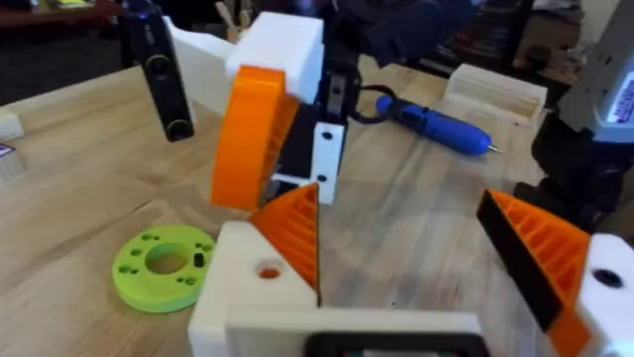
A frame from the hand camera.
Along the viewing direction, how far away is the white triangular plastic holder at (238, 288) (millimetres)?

Roughly 108 millimetres

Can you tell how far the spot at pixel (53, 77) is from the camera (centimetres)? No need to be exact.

Roughly 231 centimetres

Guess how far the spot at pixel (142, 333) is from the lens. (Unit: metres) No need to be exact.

Roughly 0.28 metres

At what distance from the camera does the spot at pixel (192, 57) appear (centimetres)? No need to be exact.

Roughly 28 centimetres

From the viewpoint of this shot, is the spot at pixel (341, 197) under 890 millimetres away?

Yes

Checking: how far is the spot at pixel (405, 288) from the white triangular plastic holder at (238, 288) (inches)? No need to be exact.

Roughly 11 inches

